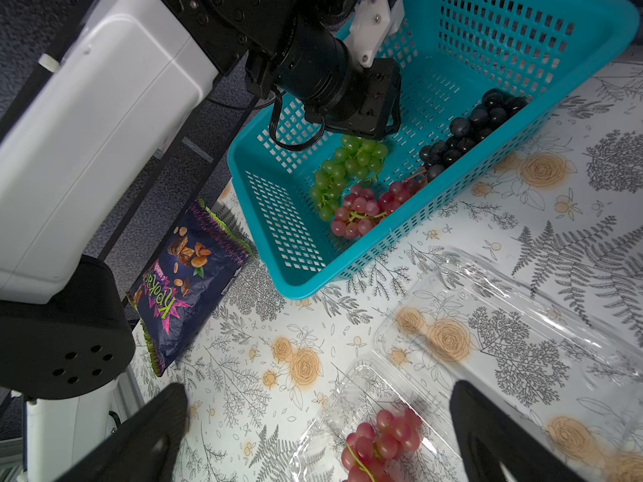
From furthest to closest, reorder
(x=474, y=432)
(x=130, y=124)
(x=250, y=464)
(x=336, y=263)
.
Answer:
(x=250, y=464) → (x=336, y=263) → (x=130, y=124) → (x=474, y=432)

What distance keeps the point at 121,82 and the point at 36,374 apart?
179 millimetres

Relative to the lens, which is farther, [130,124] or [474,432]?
[130,124]

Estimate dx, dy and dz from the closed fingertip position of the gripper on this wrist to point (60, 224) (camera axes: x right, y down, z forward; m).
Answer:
(-0.151, -0.060, 0.059)

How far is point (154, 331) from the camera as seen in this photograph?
1.432ft

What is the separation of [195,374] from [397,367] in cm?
31.8

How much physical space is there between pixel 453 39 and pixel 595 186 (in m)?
0.239

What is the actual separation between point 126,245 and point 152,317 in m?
0.168

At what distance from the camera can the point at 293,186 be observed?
44.1 cm

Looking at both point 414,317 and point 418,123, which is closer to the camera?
point 414,317

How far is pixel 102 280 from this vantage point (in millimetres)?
203

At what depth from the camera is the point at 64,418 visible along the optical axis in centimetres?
21.4

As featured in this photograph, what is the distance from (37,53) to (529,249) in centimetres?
63.2

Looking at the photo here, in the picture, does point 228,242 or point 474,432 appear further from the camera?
point 228,242

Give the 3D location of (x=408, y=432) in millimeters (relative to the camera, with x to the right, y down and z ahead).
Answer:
(80, 165, 250)

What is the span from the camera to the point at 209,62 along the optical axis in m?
0.168

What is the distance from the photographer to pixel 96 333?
0.590 ft

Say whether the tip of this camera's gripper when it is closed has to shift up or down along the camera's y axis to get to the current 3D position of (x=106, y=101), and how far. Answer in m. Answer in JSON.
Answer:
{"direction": "up", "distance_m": 0.122}

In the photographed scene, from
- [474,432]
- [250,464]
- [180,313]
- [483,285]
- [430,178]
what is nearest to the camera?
[474,432]

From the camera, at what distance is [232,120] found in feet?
1.859

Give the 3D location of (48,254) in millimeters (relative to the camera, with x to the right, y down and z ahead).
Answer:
(-162, 8, 155)

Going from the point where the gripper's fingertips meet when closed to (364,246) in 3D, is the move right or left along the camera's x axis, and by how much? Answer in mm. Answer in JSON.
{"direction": "right", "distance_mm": 40}

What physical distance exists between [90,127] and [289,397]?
1.056 feet

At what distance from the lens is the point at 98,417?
0.238 metres

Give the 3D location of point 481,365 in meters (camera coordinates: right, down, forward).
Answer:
(0.152, 0.111, 0.261)

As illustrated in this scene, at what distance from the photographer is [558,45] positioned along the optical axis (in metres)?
0.259

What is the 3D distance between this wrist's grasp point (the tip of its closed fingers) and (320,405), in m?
0.259
